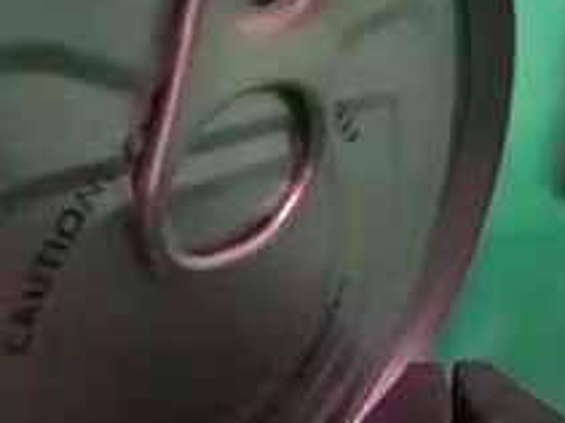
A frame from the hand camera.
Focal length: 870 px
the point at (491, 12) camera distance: 108 mm
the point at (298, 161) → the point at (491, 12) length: 32 mm
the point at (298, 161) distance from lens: 99 mm
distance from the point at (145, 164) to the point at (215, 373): 27 mm
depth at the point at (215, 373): 100 mm
